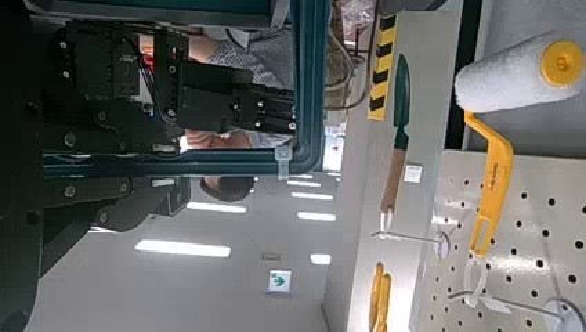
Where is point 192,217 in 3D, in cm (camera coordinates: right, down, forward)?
(-156.3, 74.1, 458.8)

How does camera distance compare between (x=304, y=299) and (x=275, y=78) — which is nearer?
(x=275, y=78)

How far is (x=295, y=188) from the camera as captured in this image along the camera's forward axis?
5.000 m

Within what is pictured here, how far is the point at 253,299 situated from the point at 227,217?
1.481 m

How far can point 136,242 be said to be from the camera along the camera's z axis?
4.179 meters

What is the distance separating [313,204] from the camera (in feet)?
15.389

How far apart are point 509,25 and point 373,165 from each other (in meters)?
1.795

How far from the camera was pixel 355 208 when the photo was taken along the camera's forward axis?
2441mm

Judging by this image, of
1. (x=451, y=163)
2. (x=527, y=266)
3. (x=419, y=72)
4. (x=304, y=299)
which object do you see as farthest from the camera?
(x=304, y=299)

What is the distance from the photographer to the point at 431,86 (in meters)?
2.092

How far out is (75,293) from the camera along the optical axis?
3.537 meters

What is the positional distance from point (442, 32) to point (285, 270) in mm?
2969

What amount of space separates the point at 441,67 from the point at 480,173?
6.626 ft

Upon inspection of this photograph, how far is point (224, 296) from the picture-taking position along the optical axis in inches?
135.16

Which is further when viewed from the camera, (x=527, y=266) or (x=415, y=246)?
(x=415, y=246)

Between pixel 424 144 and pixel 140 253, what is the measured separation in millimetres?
3764

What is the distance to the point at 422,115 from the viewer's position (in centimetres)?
212.4

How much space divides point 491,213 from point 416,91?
208.0 cm

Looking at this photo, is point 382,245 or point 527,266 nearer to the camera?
point 527,266

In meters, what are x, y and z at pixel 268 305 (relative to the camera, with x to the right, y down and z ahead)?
(-0.290, 1.511, 3.329)

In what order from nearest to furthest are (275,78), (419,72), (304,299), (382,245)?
(275,78)
(419,72)
(382,245)
(304,299)

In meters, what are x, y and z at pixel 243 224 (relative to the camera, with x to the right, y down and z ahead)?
(-0.745, 0.810, 4.394)

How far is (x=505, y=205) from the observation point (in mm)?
319
